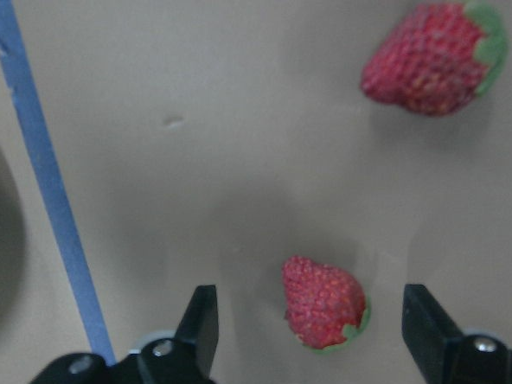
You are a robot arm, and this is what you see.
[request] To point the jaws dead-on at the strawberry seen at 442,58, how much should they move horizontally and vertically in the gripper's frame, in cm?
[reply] Right 3.1 cm, then up 8.6 cm
